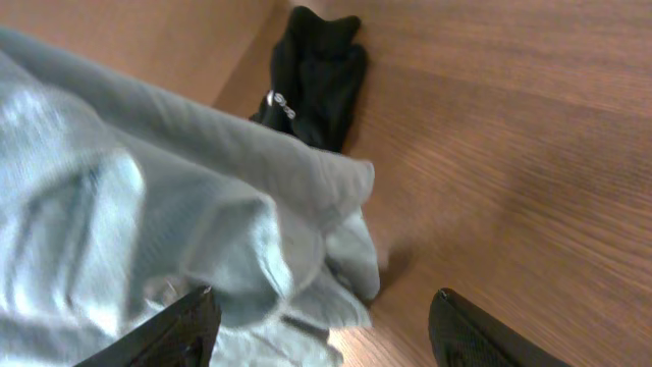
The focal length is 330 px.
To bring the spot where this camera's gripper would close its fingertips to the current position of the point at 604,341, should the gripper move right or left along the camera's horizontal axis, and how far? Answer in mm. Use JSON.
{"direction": "right", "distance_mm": 172}

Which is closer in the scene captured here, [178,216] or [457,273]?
[178,216]

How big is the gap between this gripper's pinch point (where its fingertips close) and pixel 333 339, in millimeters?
261

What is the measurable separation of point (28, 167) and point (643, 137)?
0.346 meters

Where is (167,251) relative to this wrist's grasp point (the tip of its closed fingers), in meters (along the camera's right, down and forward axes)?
(-0.066, -0.006, 0.046)

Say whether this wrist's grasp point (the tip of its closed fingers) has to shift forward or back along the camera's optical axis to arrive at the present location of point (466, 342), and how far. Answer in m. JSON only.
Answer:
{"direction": "back", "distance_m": 0.022}

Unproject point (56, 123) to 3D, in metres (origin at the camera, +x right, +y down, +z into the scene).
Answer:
(-0.098, -0.022, 0.121)

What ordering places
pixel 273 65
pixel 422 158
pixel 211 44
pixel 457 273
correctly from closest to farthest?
pixel 457 273
pixel 422 158
pixel 273 65
pixel 211 44

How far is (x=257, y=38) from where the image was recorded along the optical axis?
78.2 cm

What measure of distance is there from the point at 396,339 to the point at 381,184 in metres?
0.156

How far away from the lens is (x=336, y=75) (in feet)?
1.469

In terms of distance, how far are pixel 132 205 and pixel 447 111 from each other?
0.307 metres

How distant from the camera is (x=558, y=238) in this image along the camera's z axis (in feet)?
0.774

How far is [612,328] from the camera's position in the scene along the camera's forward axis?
20.1 centimetres

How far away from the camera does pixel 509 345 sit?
6.1cm

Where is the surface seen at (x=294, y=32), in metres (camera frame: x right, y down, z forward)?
(-0.042, -0.223, 0.489)

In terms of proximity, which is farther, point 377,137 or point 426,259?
point 377,137

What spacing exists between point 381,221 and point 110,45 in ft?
2.145

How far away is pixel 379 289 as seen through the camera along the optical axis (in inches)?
12.37

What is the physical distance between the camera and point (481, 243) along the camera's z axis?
10.64 inches

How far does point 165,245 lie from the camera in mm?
140

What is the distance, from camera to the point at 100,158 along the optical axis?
0.413 ft

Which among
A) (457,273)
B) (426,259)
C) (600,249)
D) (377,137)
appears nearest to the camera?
(600,249)

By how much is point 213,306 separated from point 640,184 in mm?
275

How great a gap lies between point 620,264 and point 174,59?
798 millimetres

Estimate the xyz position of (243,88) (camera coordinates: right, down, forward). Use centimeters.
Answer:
(-17.2, -20.5, 71.7)

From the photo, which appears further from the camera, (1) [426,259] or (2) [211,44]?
(2) [211,44]
